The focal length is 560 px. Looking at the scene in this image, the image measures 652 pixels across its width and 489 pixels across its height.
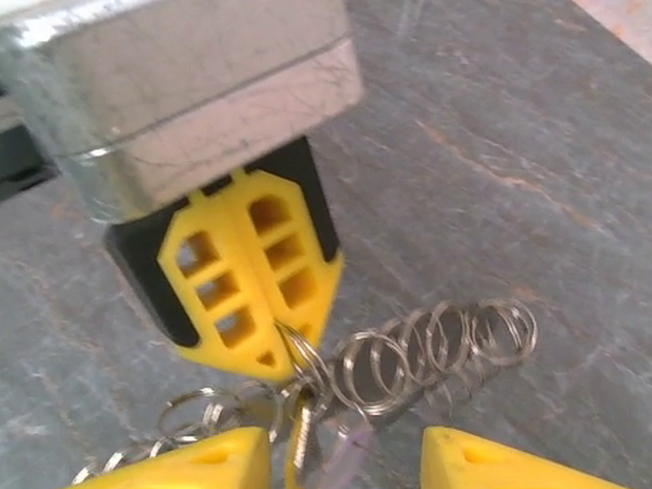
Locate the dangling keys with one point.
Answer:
(298,455)

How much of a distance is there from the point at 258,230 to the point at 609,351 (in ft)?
1.05

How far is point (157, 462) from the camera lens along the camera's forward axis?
0.254 ft

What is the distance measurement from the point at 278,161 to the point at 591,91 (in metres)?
0.52

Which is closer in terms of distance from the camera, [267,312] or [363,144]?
[267,312]

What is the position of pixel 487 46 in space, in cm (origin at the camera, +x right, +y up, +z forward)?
(17.0, 20.9, 58.0)

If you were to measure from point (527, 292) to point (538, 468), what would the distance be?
340 millimetres

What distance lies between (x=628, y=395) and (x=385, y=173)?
0.772 feet

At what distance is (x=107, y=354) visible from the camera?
1.087 feet

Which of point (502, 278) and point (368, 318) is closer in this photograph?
point (368, 318)

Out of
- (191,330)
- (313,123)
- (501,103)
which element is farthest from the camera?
(501,103)

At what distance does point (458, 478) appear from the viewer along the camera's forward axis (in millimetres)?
71

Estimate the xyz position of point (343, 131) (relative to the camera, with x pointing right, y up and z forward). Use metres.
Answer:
(0.015, 0.095, 0.471)

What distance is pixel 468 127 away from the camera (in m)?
0.50

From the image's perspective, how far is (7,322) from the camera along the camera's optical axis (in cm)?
33.5

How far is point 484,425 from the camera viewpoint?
1.086ft

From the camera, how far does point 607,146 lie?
1.657ft

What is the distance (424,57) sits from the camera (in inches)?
21.75
